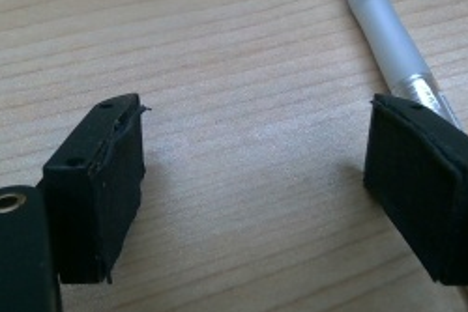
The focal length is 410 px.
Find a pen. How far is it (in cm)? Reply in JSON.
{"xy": [390, 36], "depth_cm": 11.8}
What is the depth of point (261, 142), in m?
0.111
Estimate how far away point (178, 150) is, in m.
0.110
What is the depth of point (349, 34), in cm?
13.1
